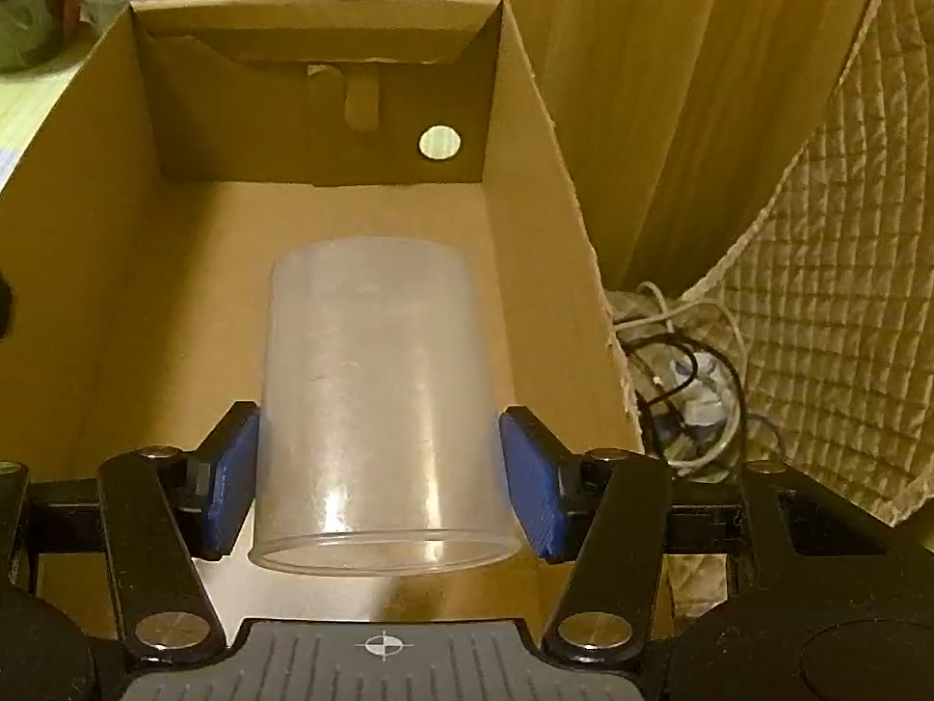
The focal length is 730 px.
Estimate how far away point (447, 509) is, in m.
0.117
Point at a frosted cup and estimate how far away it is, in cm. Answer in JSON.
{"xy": [382, 455], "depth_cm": 12.1}
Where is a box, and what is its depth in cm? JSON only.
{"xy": [221, 133], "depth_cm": 42.5}
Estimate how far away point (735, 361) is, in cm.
75.7
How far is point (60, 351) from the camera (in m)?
0.294
